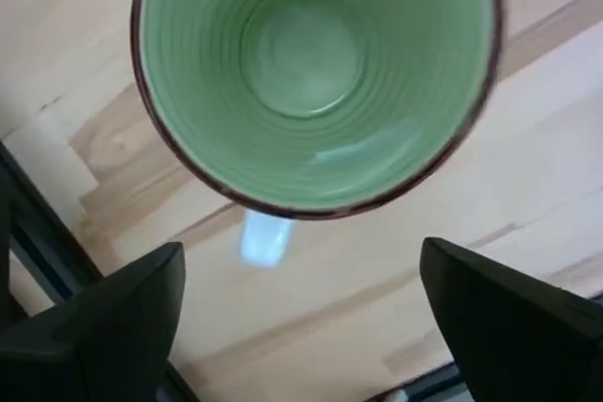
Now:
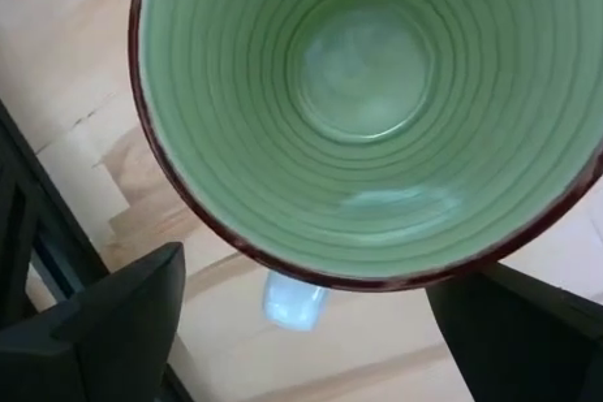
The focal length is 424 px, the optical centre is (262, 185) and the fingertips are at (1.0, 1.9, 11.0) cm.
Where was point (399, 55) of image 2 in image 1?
[335, 42]
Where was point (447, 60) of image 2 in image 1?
[374, 47]
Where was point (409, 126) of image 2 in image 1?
[346, 101]
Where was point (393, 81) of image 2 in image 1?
[331, 64]
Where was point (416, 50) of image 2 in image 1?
[349, 37]
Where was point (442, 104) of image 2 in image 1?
[370, 83]
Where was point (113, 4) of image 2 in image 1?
out of view
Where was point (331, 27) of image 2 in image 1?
[277, 19]
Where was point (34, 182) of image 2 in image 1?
[3, 166]
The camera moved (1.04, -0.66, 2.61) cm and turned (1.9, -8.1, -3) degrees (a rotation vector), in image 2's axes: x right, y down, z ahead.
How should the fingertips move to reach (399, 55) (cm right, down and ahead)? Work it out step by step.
In image 1: (335, 42)
Lens distortion: small
Without the rotation = (335, 42) rotated by (-1.9, 8.1, 3) degrees = (405, 58)
Parallax in x = 405 − 399 = 6 px, too small to triangulate
Estimated depth ≈ 14.2 cm
Right of the camera = (x − centre x) × depth ÷ focal length = (399 − 262) × 14.2 ÷ 424 = 4.6 cm
Down from the camera = (y − centre y) × depth ÷ focal length = (55 − 185) × 14.2 ÷ 424 = -4.4 cm
From the fingertips = (right, down, depth) − fingertips = (4.6, -4.4, 14.2) − (1.0, 1.9, 11.0) = (3.6, -6.3, 3.2) cm
Is that point where the fingertips would close? no
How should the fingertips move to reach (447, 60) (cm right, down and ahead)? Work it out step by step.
In image 1: (374, 47)
Lens distortion: small
Without the rotation = (374, 47) rotated by (-1.9, 8.1, 3) degrees = (447, 64)
Parallax in y = 64 − 60 = 4 px, too small to triangulate
Estimated depth ≈ 12.3 cm
Right of the camera = (x − centre x) × depth ÷ focal length = (447 − 262) × 12.3 ÷ 424 = 5.4 cm
Down from the camera = (y − centre y) × depth ÷ focal length = (60 − 185) × 12.3 ÷ 424 = -3.6 cm
From the fingertips = (right, down, depth) − fingertips = (5.4, -3.6, 12.3) − (1.0, 1.9, 11.0) = (4.4, -5.5, 1.3) cm
Is that point where the fingertips would close? no
